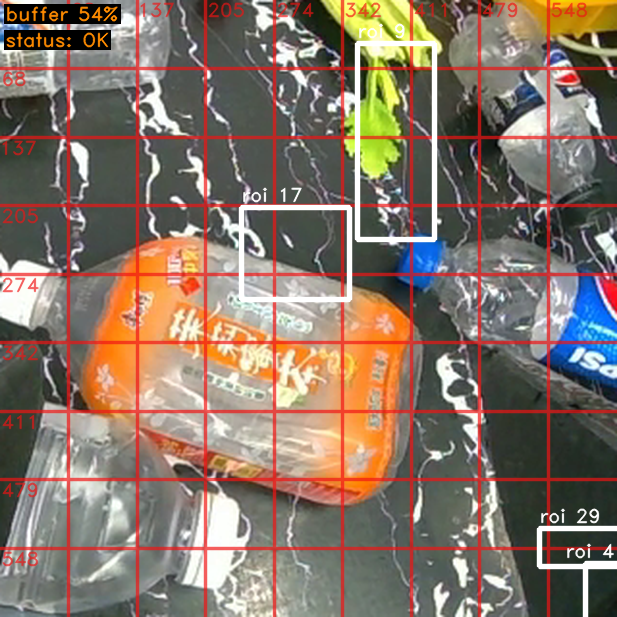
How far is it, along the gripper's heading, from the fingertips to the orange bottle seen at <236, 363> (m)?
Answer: 0.102 metres.
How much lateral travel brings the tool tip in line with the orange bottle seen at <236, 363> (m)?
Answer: Left by 0.012 metres.
